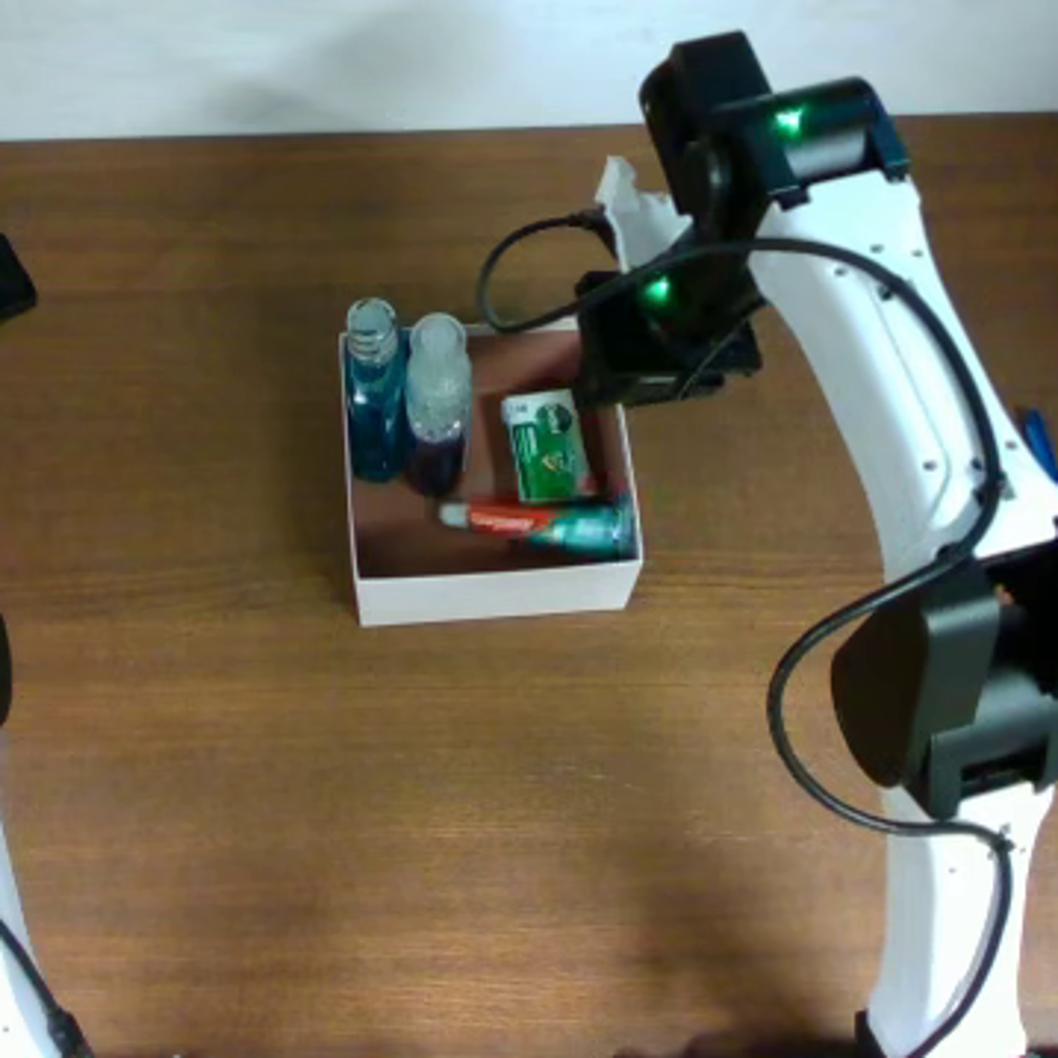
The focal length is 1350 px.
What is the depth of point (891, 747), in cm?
56.1
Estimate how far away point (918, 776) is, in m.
0.557
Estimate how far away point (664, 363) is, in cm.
74.6
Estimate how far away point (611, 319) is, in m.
0.746
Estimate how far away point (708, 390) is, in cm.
77.8
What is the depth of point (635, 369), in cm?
73.8
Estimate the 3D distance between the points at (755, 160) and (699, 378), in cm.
19.1
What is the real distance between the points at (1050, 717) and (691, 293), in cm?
28.2
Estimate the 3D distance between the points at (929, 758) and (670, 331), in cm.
27.8
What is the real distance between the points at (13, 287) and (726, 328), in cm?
40.1
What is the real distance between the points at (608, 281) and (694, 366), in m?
0.068
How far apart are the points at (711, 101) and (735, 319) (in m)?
0.114
